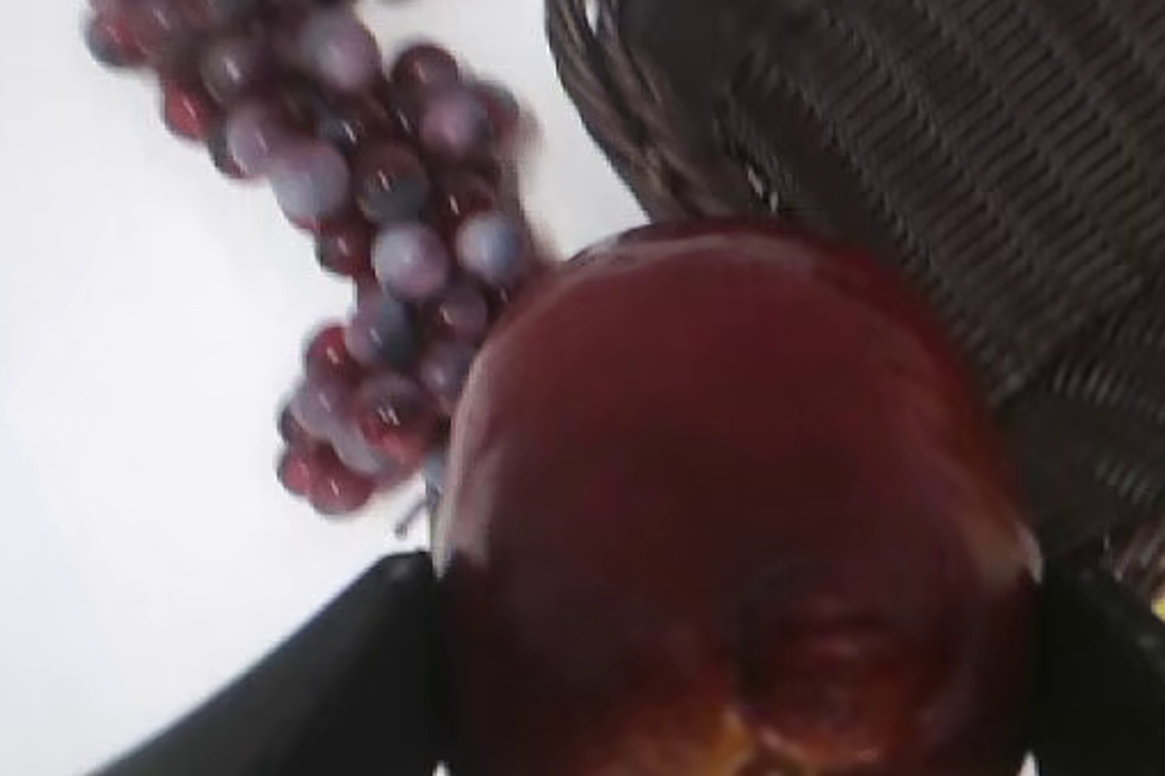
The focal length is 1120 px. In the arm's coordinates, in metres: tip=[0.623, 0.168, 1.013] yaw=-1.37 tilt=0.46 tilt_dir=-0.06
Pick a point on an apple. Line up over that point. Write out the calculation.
Apple: at (735, 582)
Where the gripper would land: (733, 634)
Error right in the image ≈ -0.004 m
Error up in the image ≈ 0.009 m
Image right, in the arm's axes = (cos(yaw), sin(yaw)) = (cos(-1.37), sin(-1.37)) = (0.199, -0.980)
Image up, in the arm's axes = (-sin(yaw), cos(yaw)) = (0.980, 0.199)
Move = error right × image right + error up × image up = -0.004 × (0.199, -0.980) + 0.009 × (0.980, 0.199) = (0.008, 0.006) m
Goal = tip + move = (0.623, 0.168) + (0.008, 0.006) = (0.631, 0.174) m
Distance to move = √(0.008² + 0.006²) = 0.010 m
Already lined up (within 0.02 m)? 0.010 < 0.02, so yes
